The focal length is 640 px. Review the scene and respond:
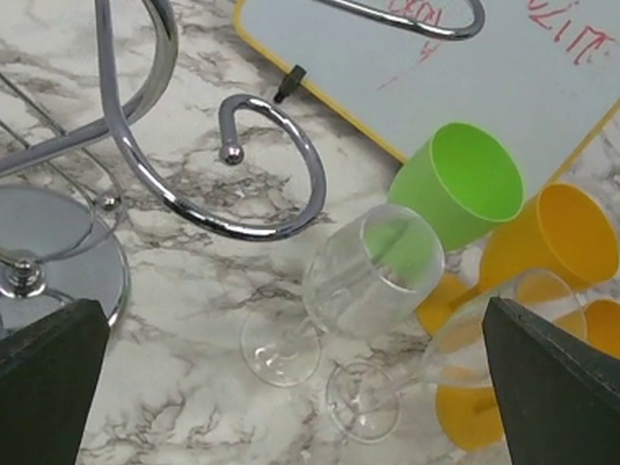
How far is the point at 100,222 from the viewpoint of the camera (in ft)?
1.532

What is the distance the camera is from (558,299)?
44.2 centimetres

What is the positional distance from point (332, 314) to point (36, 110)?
0.937 feet

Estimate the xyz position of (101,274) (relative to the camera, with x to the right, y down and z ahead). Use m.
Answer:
(-0.145, 0.030, 0.449)

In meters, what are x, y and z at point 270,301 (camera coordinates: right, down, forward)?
(-0.032, 0.056, 0.521)

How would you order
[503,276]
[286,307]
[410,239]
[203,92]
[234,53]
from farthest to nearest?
[234,53] → [203,92] → [286,307] → [503,276] → [410,239]

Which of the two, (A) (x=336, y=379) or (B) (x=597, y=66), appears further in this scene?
(B) (x=597, y=66)

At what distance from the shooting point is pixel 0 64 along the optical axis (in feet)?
1.678

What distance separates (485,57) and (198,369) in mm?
384

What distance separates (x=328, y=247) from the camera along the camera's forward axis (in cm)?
38.9

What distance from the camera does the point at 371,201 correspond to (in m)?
0.620

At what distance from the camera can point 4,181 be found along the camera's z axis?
0.470 meters

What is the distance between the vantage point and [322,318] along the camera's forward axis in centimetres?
40.5

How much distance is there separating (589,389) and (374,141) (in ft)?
1.803

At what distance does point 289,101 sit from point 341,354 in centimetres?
25.6

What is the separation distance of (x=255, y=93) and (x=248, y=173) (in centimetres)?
9.4

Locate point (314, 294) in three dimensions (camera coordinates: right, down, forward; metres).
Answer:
(0.003, 0.039, 0.401)

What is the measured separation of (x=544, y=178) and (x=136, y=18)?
0.418 m

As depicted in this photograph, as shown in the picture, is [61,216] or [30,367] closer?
[30,367]

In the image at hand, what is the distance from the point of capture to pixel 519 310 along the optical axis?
0.131 m

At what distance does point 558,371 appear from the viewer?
0.103m

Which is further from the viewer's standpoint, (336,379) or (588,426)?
(336,379)

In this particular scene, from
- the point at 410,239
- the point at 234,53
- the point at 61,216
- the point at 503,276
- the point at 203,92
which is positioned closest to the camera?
the point at 410,239
